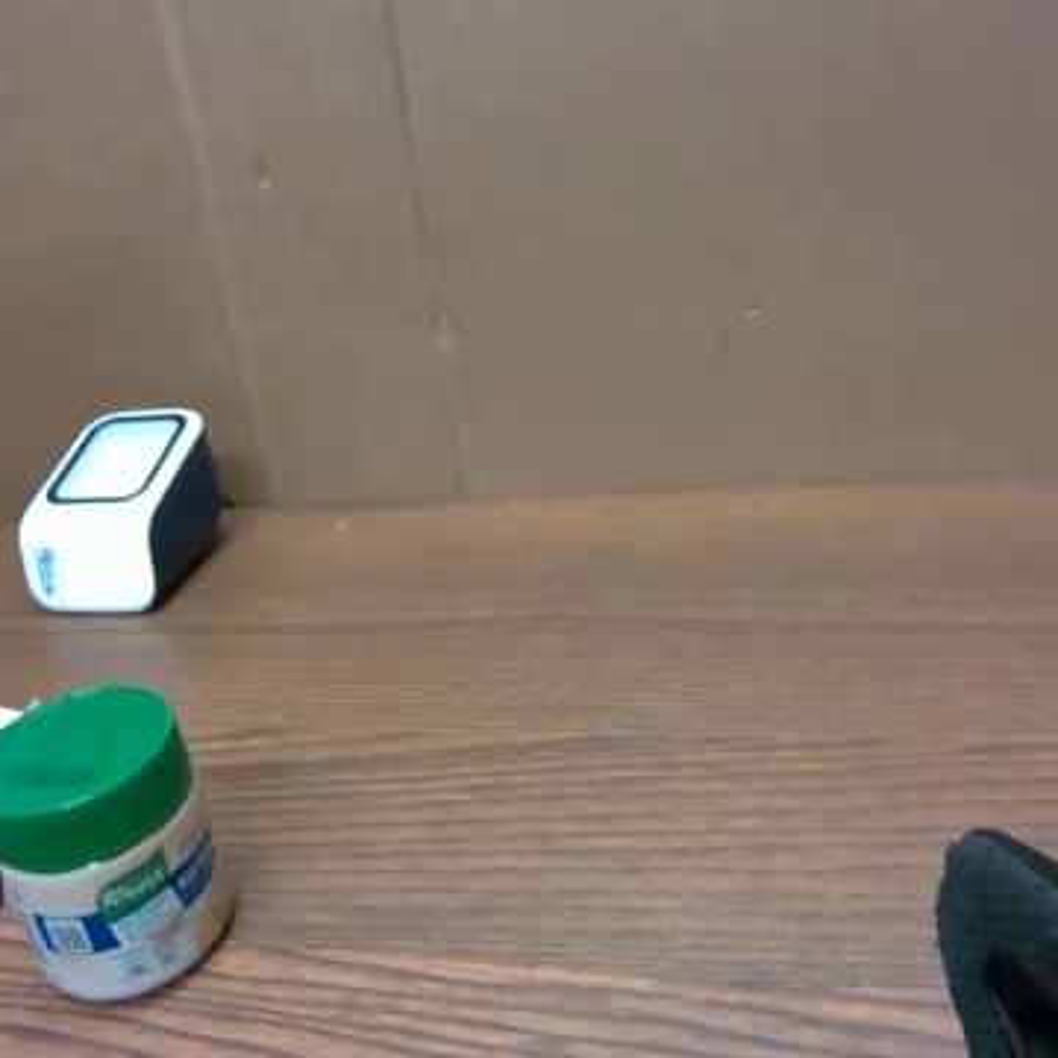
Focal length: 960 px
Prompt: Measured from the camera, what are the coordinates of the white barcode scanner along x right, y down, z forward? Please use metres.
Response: (-0.214, 0.003, 0.555)

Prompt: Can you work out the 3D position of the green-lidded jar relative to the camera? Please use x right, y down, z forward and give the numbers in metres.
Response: (-0.119, 0.081, 0.283)

